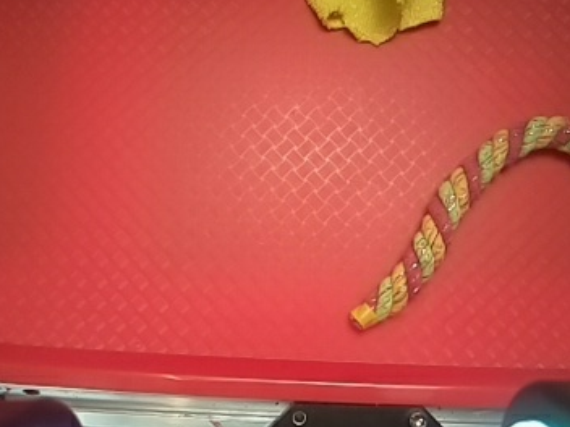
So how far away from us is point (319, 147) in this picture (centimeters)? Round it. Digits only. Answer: 32
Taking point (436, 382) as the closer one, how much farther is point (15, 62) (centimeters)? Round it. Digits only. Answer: 5
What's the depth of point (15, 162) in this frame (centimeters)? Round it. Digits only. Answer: 33
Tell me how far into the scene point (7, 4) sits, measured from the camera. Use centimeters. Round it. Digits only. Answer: 35
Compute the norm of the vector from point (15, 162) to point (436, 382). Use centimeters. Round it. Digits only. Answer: 28
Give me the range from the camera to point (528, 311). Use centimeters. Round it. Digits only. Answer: 31
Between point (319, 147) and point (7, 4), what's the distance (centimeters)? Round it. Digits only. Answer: 23
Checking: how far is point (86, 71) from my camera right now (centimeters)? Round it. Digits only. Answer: 34
